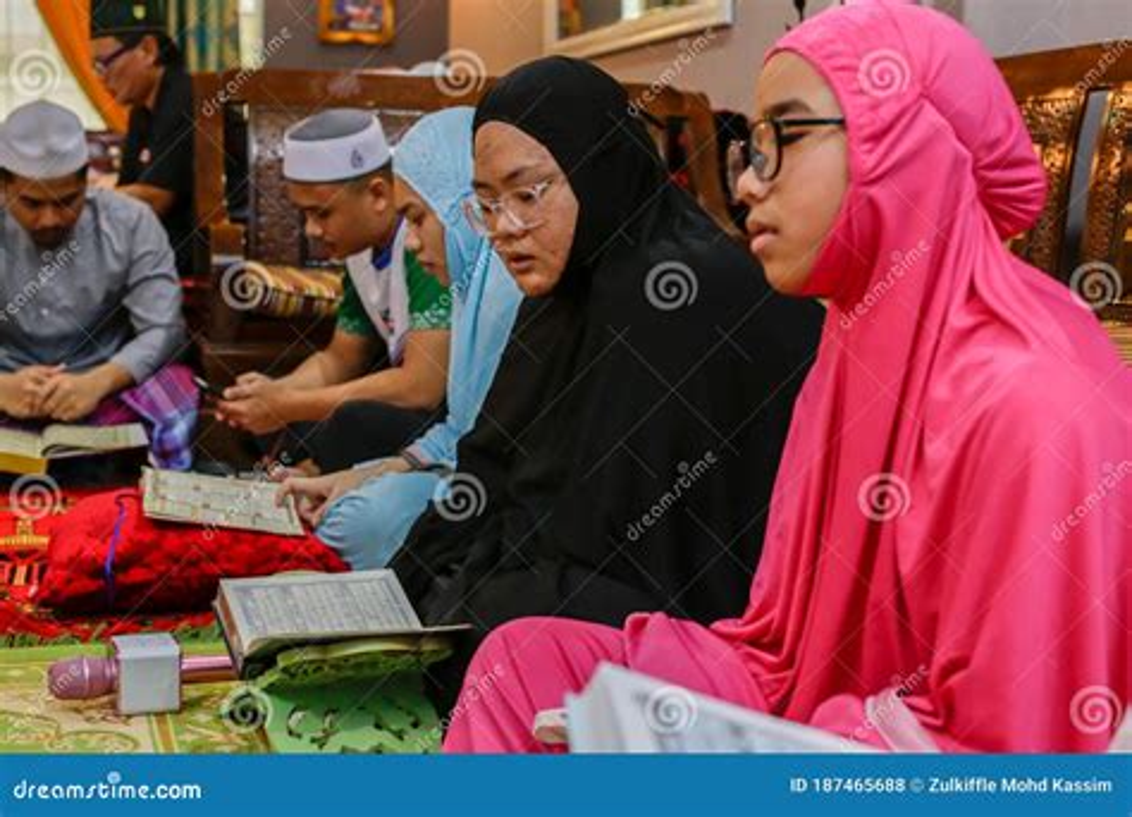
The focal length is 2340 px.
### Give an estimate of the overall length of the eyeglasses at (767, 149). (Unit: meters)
0.13

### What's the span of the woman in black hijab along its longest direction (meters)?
0.67

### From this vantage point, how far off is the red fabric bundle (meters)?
3.37

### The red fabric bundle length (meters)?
0.42

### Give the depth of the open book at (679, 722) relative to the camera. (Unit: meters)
2.04

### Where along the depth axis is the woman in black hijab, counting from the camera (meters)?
2.87

